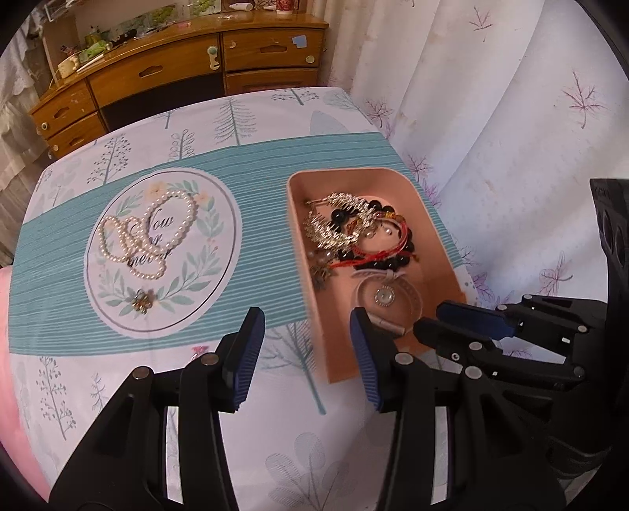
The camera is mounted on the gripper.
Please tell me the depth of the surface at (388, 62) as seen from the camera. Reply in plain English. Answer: Roughly 16.8 inches from the viewpoint.
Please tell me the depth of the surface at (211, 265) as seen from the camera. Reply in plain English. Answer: Roughly 8.6 inches from the viewpoint.
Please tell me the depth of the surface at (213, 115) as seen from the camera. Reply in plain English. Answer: Roughly 13.0 inches from the viewpoint.
